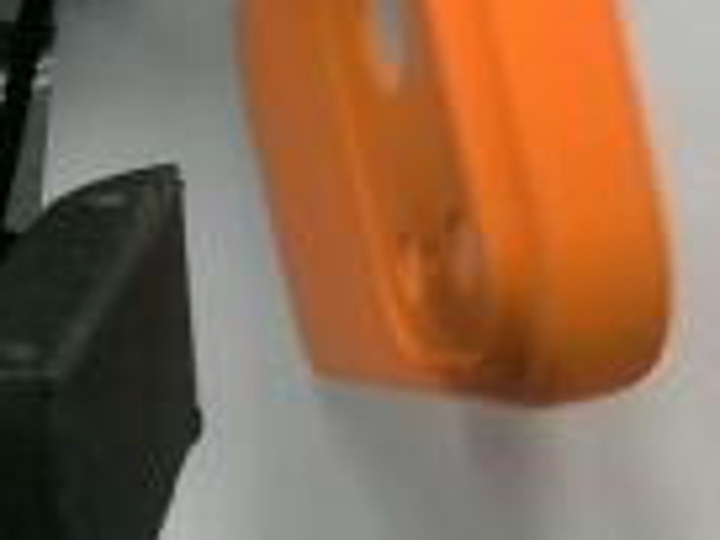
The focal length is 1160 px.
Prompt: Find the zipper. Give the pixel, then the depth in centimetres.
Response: not in the image

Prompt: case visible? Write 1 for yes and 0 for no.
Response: 1

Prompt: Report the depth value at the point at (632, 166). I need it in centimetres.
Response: ~9.1 centimeters

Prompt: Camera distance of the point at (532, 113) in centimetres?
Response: ~9.0 centimeters

